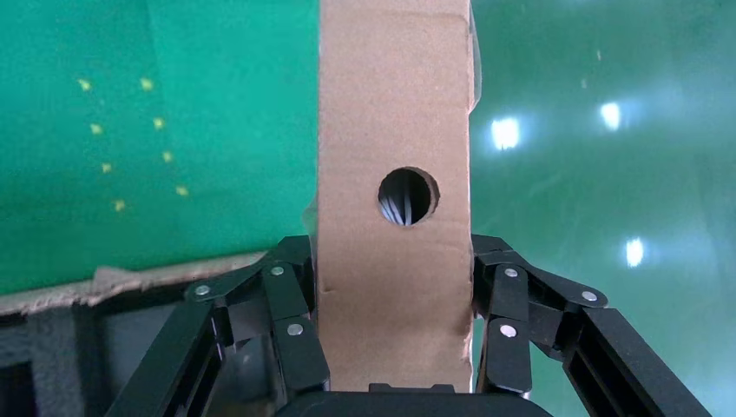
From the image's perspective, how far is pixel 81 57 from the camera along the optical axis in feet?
1.557

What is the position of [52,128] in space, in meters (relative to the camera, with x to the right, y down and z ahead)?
(-0.389, -0.103, 0.458)

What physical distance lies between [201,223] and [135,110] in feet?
0.559

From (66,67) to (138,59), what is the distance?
0.081m

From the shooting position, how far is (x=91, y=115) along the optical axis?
1.556 ft

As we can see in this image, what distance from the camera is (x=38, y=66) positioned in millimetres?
457

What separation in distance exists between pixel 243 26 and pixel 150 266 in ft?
1.214

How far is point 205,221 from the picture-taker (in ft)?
1.688

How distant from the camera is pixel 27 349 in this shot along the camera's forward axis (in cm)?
39.3

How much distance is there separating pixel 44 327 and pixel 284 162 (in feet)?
1.108

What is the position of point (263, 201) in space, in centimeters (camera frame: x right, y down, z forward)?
(-15.5, -1.6, 54.6)

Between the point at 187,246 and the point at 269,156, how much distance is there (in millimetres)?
168

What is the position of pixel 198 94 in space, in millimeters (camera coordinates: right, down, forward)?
(-242, -166, 529)

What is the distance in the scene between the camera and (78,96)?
0.471 m

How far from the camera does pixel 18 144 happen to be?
0.445 metres

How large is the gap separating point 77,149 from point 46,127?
0.041 meters

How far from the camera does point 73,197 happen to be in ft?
1.510

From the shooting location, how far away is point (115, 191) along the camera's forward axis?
0.478 meters
